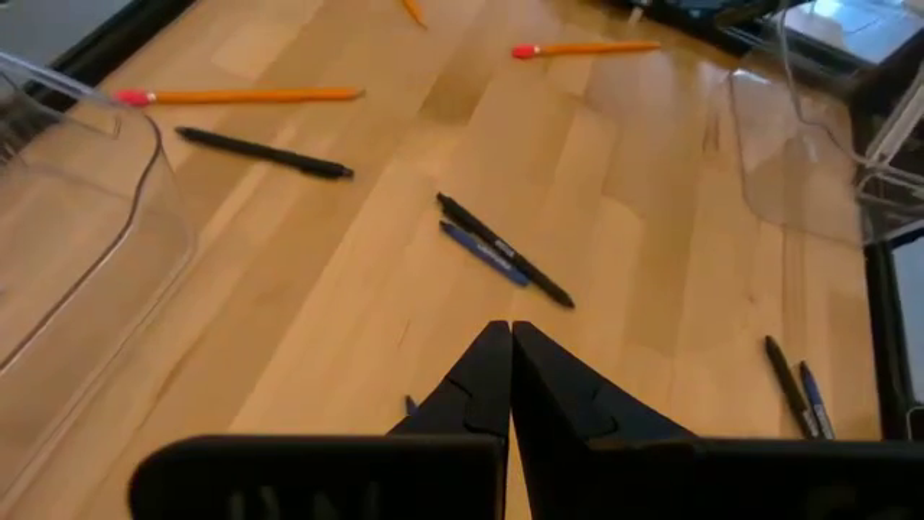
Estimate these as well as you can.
Along the gripper's pointing direction, how far is the fingertip plane from the orange pencil at (139, 98)?
1. 16 centimeters
2. 58 centimeters
3. 30 centimeters
4. 112 centimeters
Answer:
3
Q: how far are the fingertips from the black pen at (315, 166)?
1. 23 centimeters
2. 32 centimeters
3. 45 centimeters
4. 63 centimeters
Answer:
2
I need to line up with the orange pencil at (139, 98). How far sideways?
1. right: 28 centimeters
2. left: 28 centimeters
Answer:
2
vertical offset, wrist-cam image, gripper line to the orange pencil at (139, 98)
1. down: 5 centimeters
2. up: 5 centimeters
Answer:
2
